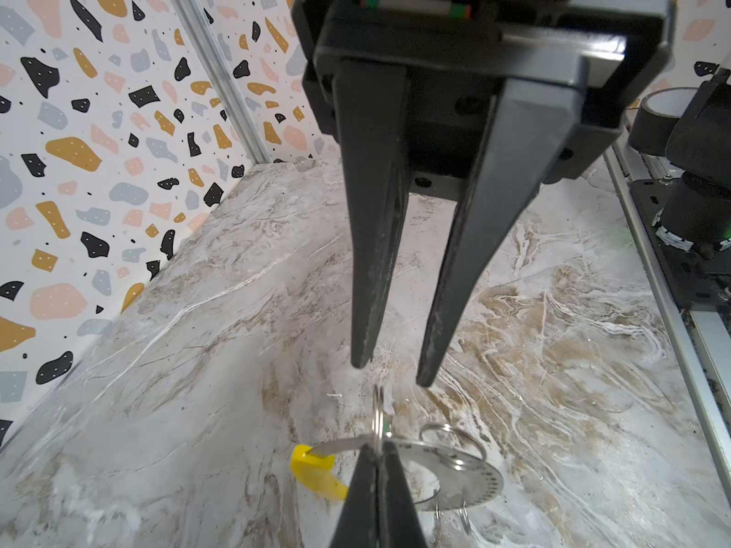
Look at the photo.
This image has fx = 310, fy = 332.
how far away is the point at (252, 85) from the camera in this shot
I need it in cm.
70.7
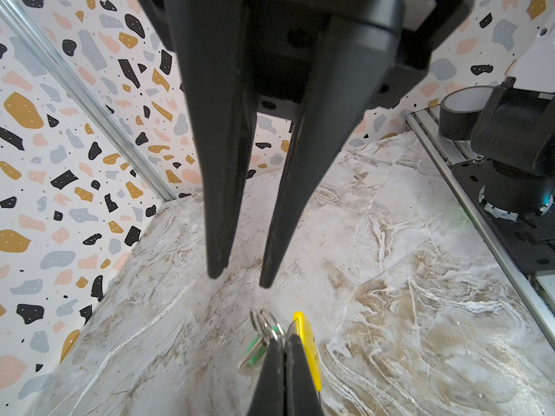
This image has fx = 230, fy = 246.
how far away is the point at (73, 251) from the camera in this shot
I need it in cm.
51.8
